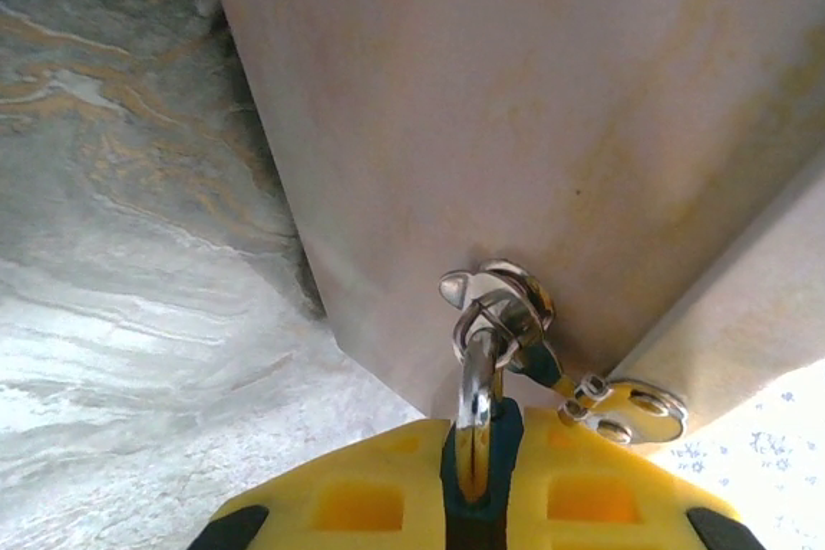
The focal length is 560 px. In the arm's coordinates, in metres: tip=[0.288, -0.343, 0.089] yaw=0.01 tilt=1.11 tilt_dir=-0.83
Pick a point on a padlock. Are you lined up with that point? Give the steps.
Padlock: pixel (481, 465)
Spot straight below the gripper: (182, 219)
Error right in the picture: about -0.002 m
Error up in the picture: about 0.021 m (measured parallel to the ground, though from here the point appears below the landing spot)
Picture right, in the arm's axes = (cos(yaw), sin(yaw)) = (cos(0.01), sin(0.01)) = (1.000, 0.010)
Picture up, in the arm's axes = (-sin(yaw), cos(yaw)) = (-0.010, 1.000)
Move = error right * picture right + error up * picture up = -0.002 * (1.000, 0.010) + 0.021 * (-0.010, 1.000) = (-0.002, 0.021) m
New position = tip + move = (0.288, -0.343) + (-0.002, 0.021) = (0.286, -0.322) m
Length of the move = sqrt((-0.002)^2 + 0.021^2) = 0.021 m
Lined up (within 0.02 m)? 0.021 >= 0.02, so no
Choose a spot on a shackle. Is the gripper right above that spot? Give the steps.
Shackle: pixel (478, 379)
Spot straight below the gripper: (182, 219)
Error right in the picture: about 0.007 m
Error up in the picture: about 0.021 m (measured parallel to the ground, though from here the point appears below the landing spot)
Picture right, in the arm's axes = (cos(yaw), sin(yaw)) = (cos(0.01), sin(0.01)) = (1.000, 0.010)
Picture up, in the arm's axes = (-sin(yaw), cos(yaw)) = (-0.010, 1.000)
Move = error right * picture right + error up * picture up = 0.007 * (1.000, 0.010) + 0.021 * (-0.010, 1.000) = (0.007, 0.021) m
New position = tip + move = (0.288, -0.343) + (0.007, 0.021) = (0.295, -0.322) m
Length of the move = sqrt(0.007^2 + 0.021^2) = 0.022 m
Lined up (within 0.02 m)? 0.022 >= 0.02, so no
